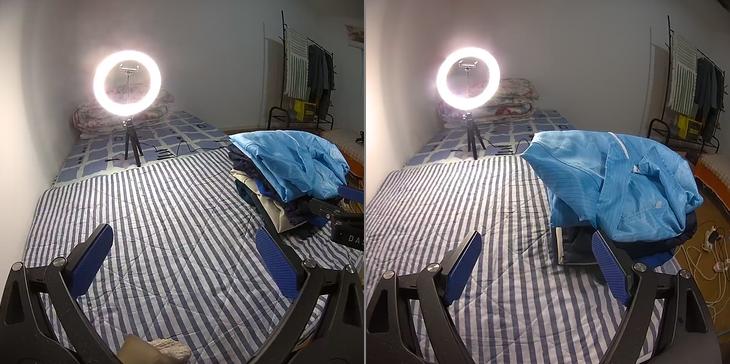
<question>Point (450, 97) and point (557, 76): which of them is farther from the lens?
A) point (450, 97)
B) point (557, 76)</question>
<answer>B</answer>
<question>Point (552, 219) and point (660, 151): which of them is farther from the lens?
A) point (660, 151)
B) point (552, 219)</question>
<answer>A</answer>
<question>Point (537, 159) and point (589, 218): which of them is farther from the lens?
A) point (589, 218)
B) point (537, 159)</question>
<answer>B</answer>
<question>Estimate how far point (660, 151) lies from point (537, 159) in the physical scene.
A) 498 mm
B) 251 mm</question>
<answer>B</answer>
